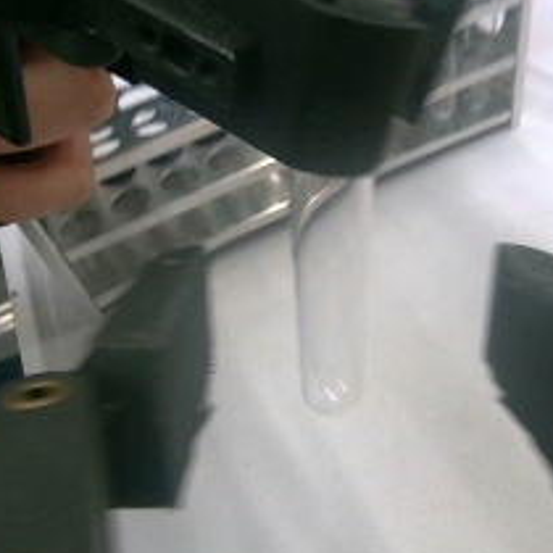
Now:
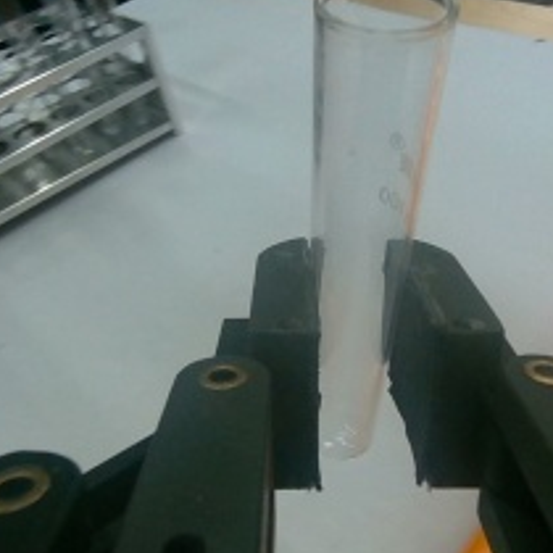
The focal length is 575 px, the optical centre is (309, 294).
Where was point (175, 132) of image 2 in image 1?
[511, 124]
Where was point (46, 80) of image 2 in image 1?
hidden
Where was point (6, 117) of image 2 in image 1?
hidden
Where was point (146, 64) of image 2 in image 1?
[506, 38]
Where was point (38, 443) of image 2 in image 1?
[351, 529]
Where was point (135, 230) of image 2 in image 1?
[465, 251]
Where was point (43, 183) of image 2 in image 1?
hidden
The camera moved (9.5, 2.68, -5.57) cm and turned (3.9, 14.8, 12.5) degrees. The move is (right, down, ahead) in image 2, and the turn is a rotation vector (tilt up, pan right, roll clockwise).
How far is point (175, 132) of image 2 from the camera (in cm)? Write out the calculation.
In image 1: (511, 124)
Lens distortion: small
Without the rotation = (511, 124) rotated by (-3.9, -14.8, -12.5) degrees = (320, 151)
Disparity in x = 320 - 175 = 145 px
Pixels from centre = 320 - 309 = 11 px
Depth = (focal length * move right - pixels from centre * move ahead) / disparity = (575 * 9.5 - 11 * (-5.57)) / 145 = (5462.5 - (-61.27)) / 145 = 5523.77 / 145 = 38.1 cm
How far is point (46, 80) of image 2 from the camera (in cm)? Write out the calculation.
In image 1: hidden, so can't triangulate
Depth by eye ~ 30.8 cm
